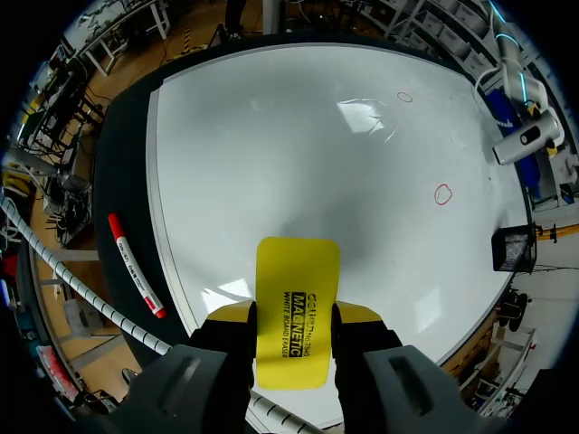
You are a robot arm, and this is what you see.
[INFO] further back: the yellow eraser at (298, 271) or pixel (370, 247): Pixel (370, 247).
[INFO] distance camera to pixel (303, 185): 19 centimeters.
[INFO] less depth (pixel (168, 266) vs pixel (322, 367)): Pixel (322, 367).
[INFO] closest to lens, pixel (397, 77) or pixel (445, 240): Pixel (445, 240).
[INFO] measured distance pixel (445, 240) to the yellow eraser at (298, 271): 22 centimeters.
